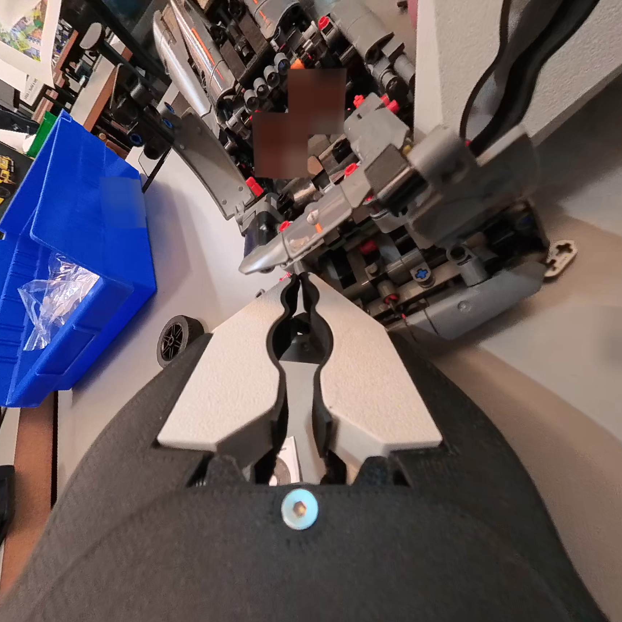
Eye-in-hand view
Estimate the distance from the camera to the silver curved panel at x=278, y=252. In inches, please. 3.8 in
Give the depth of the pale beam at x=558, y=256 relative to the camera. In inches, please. 4.3 in
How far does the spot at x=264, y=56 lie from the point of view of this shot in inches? 5.8 in
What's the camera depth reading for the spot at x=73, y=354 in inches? 11.1 in
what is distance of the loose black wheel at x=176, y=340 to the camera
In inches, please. 8.7 in
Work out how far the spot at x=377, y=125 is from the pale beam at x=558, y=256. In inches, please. 3.2 in
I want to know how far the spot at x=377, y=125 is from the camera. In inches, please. 3.8 in
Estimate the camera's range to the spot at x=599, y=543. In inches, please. 3.5 in
